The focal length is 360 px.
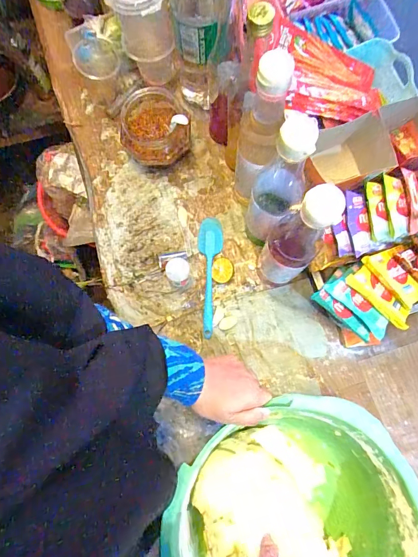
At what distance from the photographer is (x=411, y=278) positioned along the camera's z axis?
499 millimetres

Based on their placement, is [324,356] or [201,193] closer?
[324,356]

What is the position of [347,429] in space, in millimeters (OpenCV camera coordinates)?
(164, 179, 424)

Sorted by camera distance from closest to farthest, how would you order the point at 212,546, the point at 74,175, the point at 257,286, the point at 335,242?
the point at 212,546 → the point at 335,242 → the point at 257,286 → the point at 74,175

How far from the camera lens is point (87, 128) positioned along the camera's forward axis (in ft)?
2.093

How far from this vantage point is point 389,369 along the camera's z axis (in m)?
0.536

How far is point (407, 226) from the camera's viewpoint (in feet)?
1.677

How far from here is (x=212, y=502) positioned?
1.398 ft

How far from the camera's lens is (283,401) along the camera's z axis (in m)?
0.425

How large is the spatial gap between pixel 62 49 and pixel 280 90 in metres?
0.677

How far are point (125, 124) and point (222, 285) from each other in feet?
0.995

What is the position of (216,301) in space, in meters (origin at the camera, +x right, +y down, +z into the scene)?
(0.012, 0.037, 0.568)

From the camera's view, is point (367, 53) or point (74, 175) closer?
point (367, 53)

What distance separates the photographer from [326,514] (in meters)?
0.487

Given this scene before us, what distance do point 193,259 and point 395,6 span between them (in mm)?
666

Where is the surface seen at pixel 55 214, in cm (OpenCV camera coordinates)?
(-42.5, -17.9, 99.0)

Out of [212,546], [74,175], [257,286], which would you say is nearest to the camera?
[212,546]

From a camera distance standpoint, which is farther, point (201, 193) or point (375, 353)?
point (201, 193)

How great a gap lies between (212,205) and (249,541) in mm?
468

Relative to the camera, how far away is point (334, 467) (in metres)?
0.497

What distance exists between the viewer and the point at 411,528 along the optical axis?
39.6cm

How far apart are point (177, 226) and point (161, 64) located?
0.257 m

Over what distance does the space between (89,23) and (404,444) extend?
2.680ft
